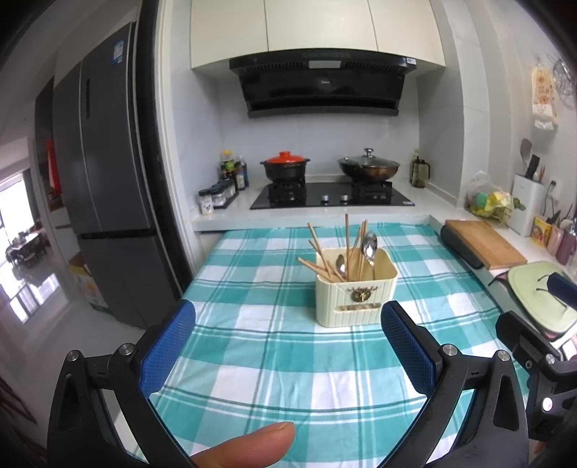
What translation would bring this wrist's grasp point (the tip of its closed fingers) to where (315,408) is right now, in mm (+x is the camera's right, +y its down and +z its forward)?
(47, 240, 151)

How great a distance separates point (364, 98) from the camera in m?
0.99

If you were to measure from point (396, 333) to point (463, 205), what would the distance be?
112.2 centimetres

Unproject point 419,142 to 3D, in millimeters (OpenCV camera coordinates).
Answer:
(856, -617, 1149)

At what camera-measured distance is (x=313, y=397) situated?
30.1 cm

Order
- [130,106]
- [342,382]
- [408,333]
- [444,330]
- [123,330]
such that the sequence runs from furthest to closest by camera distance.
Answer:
[123,330] > [130,106] > [444,330] > [342,382] > [408,333]

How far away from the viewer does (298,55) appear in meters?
0.73

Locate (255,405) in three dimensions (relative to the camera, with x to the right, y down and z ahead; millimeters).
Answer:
(-52, 278, 291)

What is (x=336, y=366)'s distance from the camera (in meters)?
0.35

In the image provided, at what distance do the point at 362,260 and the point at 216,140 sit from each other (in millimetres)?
1084

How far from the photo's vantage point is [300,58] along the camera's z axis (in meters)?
0.74

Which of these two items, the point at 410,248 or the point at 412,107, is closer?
the point at 410,248

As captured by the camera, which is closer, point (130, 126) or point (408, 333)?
point (408, 333)

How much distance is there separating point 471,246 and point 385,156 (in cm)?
90.6

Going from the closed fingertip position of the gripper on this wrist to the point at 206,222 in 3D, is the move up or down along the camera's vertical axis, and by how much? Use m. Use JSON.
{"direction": "up", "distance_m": 0.103}

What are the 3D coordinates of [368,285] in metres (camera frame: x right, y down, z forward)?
(0.149, 0.086, 0.381)

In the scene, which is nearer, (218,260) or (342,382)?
(342,382)

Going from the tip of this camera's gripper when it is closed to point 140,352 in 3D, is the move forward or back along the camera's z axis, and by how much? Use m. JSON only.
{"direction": "back", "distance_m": 0.067}

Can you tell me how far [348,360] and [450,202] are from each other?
985 mm

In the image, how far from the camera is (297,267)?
2.140 ft

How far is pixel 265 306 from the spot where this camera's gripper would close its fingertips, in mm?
406

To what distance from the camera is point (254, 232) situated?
871mm

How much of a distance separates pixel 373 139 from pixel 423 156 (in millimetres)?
342

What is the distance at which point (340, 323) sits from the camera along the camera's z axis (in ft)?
1.42

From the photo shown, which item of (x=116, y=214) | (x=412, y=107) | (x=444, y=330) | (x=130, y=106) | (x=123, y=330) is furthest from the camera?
(x=123, y=330)

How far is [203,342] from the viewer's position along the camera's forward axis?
416mm

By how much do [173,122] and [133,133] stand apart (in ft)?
0.61
